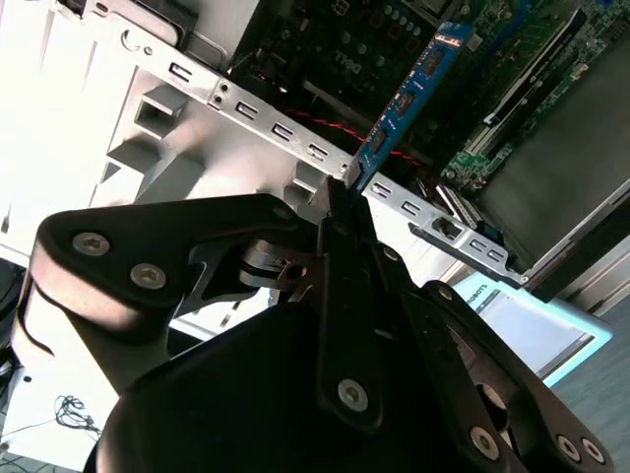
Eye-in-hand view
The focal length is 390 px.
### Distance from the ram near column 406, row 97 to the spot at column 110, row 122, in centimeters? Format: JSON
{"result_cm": 33.5}

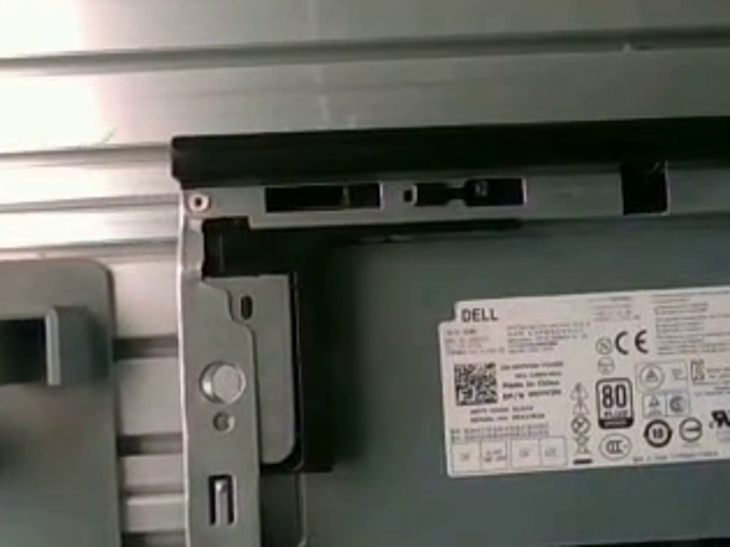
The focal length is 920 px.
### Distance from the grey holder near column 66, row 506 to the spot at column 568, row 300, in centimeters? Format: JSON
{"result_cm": 23.7}

